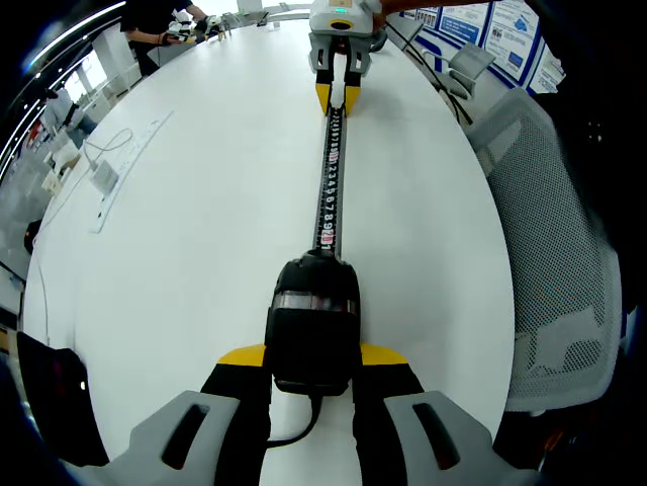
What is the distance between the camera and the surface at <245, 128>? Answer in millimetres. 271
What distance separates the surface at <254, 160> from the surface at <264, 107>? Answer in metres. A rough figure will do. 0.13
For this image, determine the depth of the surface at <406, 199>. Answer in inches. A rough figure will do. 9
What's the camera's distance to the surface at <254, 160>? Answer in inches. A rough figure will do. 10
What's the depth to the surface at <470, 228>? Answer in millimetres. 207
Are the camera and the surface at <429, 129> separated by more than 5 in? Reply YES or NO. YES
